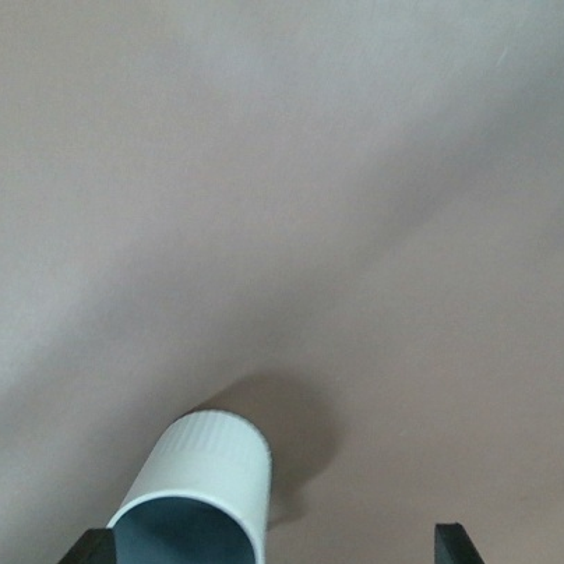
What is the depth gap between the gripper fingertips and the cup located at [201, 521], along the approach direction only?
~0.151 m
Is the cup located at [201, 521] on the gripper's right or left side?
left
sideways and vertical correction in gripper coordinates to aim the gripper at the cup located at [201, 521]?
0.055 m to the left; 0.068 m down
